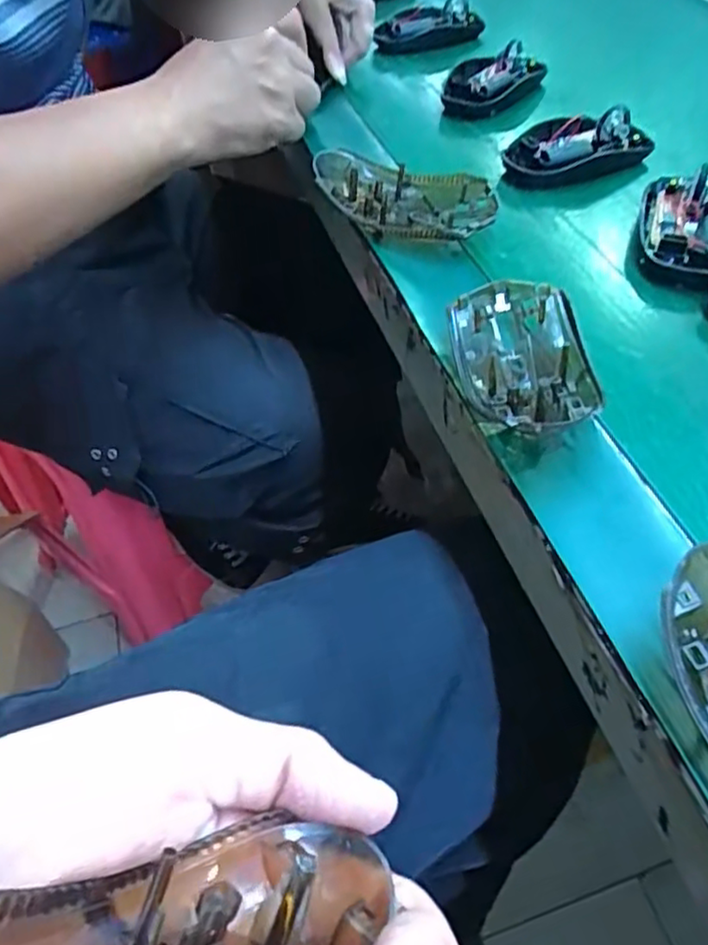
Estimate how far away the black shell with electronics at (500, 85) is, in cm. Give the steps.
Endpoints: (443, 109), (546, 65)
Actual size ≈ 9.1 cm
Apparent size = √((546 - 443)² + (109 - 65)²) = 112 px
Focal length ≈ 650 px
Distance = focal length · actual size / apparent size = 650 · 9.1 / 112 = 52.8 cm
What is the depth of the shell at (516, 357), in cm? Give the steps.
Endpoints: (493, 281), (546, 432)
Actual size ≈ 7.5 cm
Apparent size = √((546 - 493)² + (432 - 281)²) = 160 px
Distance = focal length · actual size / apparent size = 650 · 7.5 / 160 = 30.5 cm
